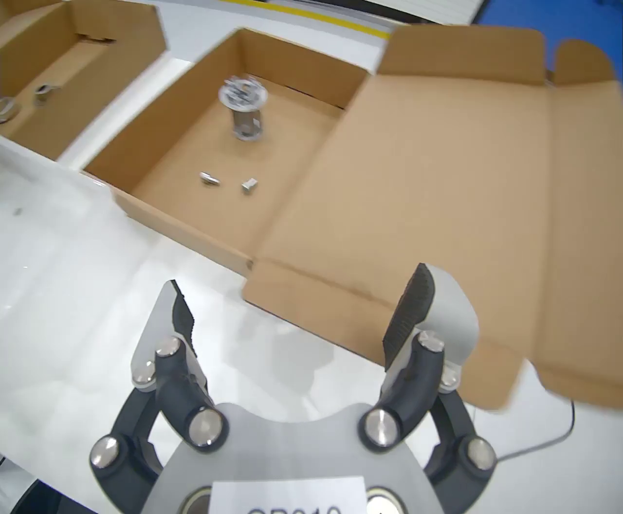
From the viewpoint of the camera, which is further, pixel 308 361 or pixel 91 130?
pixel 91 130

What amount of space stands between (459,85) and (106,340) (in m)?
0.472

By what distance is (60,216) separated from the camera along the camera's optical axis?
27.6cm

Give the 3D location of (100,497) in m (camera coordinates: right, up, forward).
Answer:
(-0.176, -0.213, 0.185)

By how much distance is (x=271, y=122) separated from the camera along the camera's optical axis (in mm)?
348

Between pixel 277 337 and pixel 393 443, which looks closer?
pixel 393 443

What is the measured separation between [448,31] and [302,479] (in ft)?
1.269

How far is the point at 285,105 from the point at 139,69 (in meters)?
0.244

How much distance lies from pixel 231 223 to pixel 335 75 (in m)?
0.265

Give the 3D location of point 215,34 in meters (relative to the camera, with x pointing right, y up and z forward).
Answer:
(-0.528, 1.367, 1.359)

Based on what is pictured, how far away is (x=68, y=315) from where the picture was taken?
0.239m

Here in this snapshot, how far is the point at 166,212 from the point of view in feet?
0.948

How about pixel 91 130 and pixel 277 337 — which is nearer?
pixel 277 337

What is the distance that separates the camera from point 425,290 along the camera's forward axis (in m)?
0.088

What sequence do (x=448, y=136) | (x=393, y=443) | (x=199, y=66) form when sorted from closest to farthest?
(x=393, y=443)
(x=448, y=136)
(x=199, y=66)

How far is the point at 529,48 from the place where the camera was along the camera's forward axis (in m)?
0.212

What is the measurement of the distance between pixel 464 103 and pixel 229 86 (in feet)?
0.895

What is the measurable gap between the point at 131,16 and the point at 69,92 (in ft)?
0.708

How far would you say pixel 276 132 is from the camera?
1.118ft

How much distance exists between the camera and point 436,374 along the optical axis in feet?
0.225

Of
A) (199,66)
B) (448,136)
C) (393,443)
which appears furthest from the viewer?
(199,66)

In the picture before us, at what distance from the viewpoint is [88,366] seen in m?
0.223

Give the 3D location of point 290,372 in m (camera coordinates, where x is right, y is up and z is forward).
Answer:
(-0.012, -0.122, 0.243)
